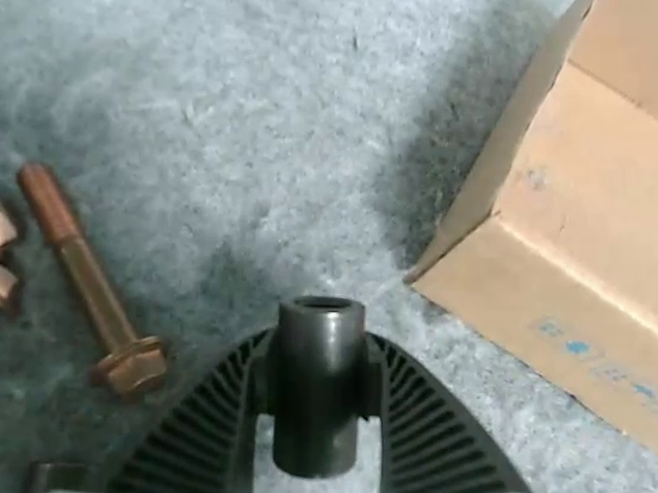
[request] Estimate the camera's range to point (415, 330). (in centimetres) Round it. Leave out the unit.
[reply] 17
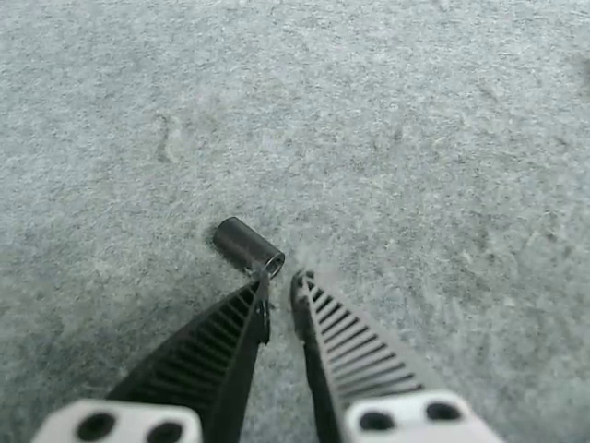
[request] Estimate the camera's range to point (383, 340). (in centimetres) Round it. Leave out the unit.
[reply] 10
